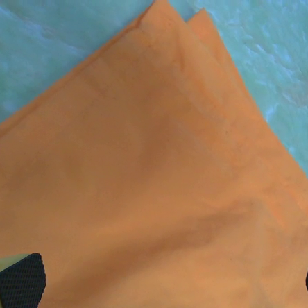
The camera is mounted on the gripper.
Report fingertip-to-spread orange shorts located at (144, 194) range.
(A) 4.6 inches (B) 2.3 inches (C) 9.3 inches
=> (A)
